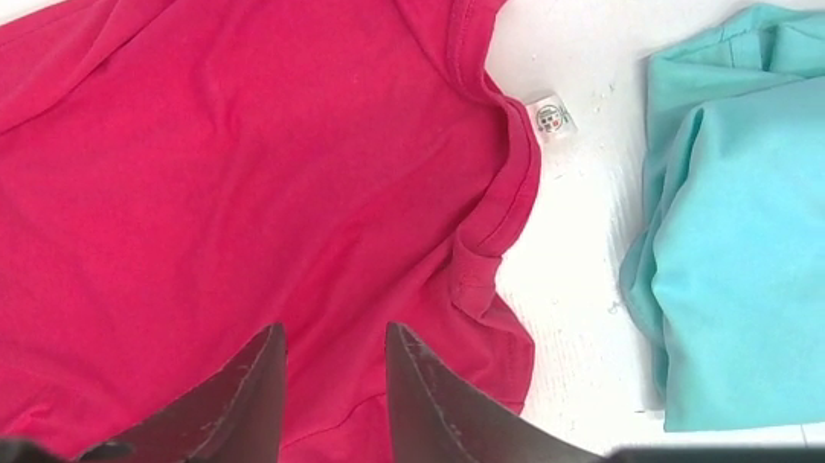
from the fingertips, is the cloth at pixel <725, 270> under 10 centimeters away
no
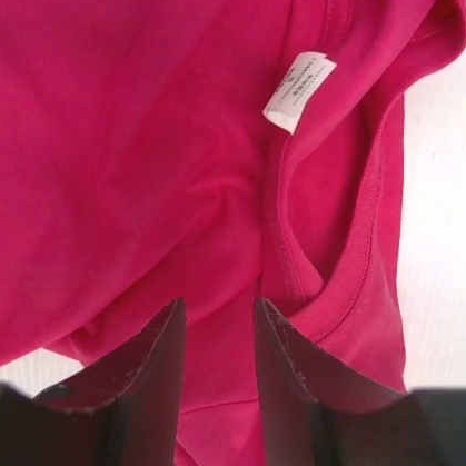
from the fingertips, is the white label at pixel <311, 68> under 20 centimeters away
yes
